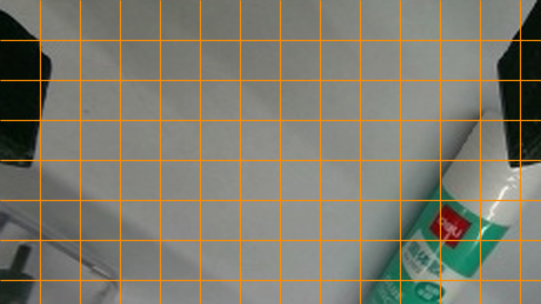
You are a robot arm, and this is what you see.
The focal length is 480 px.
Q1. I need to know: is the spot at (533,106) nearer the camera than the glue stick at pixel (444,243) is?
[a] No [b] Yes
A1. b

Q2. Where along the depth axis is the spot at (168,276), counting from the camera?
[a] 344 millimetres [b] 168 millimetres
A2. b

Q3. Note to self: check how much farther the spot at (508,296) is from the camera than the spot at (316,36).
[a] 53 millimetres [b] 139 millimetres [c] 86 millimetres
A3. a

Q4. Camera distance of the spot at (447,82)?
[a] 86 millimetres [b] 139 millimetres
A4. b

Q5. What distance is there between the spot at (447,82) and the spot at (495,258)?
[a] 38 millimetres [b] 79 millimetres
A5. b

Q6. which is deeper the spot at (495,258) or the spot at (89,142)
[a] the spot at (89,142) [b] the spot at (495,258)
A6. b

